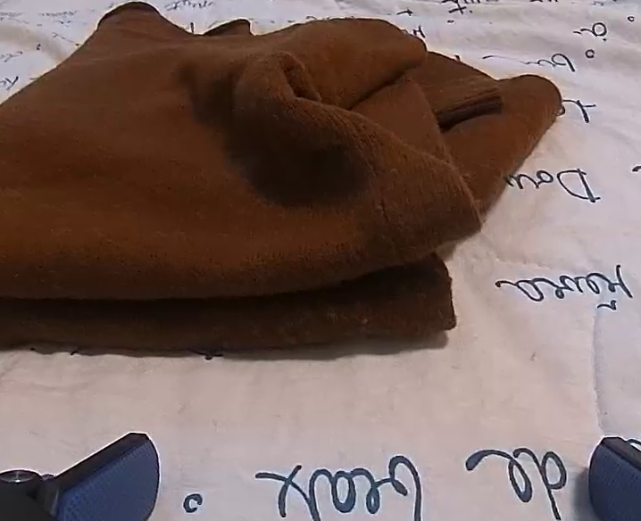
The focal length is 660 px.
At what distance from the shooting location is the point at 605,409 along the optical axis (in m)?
0.15

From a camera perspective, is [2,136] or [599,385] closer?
[599,385]

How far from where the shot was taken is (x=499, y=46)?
0.38m

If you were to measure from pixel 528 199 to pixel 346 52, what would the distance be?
0.09 meters

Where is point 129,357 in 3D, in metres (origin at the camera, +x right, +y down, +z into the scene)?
(-0.056, 0.028, 0.188)

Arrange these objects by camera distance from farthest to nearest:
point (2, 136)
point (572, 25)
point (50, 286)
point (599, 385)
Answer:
point (572, 25) > point (2, 136) > point (50, 286) > point (599, 385)

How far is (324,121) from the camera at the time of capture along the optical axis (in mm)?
185

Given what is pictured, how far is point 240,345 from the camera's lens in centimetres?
18.5

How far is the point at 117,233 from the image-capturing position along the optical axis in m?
0.19

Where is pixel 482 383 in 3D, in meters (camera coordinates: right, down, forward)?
(0.042, 0.032, 0.167)

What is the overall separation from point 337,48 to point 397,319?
5.08 inches

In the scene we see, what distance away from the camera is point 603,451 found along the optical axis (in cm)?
12.6

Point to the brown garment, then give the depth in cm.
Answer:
(206, 188), 21.1 cm

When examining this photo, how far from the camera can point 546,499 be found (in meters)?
0.14

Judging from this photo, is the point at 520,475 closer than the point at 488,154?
Yes

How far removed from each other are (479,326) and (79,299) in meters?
0.12

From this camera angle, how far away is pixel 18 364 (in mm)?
190

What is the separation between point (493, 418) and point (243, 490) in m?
0.06
